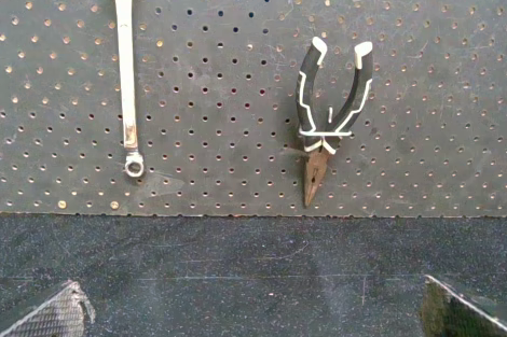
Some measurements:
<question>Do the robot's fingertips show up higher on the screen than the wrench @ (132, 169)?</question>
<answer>No.</answer>
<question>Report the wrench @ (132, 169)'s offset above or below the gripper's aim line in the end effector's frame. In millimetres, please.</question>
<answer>It's 76 millimetres down.</answer>
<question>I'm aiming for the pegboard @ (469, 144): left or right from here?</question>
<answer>I'd say right.</answer>
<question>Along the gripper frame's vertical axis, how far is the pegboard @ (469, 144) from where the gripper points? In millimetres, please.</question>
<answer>Shift 59 millimetres down.</answer>
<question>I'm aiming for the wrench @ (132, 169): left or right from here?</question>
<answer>I'd say left.</answer>
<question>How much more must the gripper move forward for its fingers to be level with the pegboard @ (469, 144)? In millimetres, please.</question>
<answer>269 millimetres along the approach axis.</answer>
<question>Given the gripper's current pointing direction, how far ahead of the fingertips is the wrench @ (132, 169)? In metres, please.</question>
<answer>0.226 metres along the approach axis.</answer>
